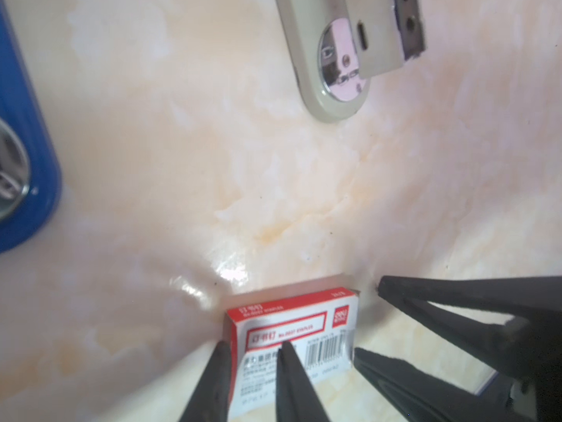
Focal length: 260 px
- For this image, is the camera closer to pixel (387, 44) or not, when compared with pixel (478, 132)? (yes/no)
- Yes.
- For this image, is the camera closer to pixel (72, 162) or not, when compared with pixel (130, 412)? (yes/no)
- Yes.
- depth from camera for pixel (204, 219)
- Around 93 mm.
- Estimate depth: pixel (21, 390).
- It's about 68 mm away.
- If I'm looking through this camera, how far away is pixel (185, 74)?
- It's 81 mm away.
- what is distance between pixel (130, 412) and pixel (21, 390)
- Roughly 35 mm in a straight line.
